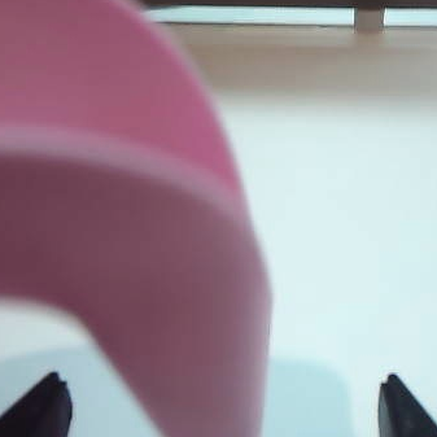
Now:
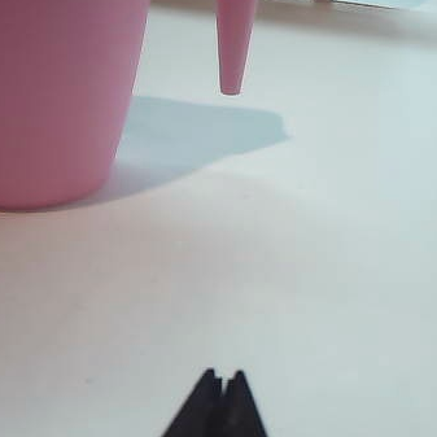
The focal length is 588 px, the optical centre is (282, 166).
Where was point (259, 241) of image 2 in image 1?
out of view
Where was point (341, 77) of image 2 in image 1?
[426, 221]
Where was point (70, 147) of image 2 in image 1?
out of view
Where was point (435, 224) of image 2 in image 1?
out of view
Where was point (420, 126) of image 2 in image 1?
out of view
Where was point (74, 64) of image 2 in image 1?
out of view
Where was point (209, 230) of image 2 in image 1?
out of view
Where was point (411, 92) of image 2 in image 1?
out of view
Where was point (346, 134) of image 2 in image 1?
out of view
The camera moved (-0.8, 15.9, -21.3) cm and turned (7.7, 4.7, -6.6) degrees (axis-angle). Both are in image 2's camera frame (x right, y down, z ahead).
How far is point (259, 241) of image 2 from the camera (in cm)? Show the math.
Match in image 1: out of view, so can't triangulate
Depth ~ 33.2 cm
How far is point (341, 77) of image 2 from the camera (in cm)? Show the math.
Match in image 1: (426, 221)
Lens distortion: small
Without the rotation = (426, 221) rotated by (-7.7, -4.7, 6.6) degrees = (367, 314)
Shift in y = 314 - 77 = 237 px
Pixels from centre = 314 - 166 = 148 px
Depth = (focal length * move down - pixels from centre * move ahead) / shift = (588 * 15.9 - 148 * (-21.3)) / 237 = (9349.2 - (-3152.4)) / 237 = 12501.6 / 237 = 52.7 cm
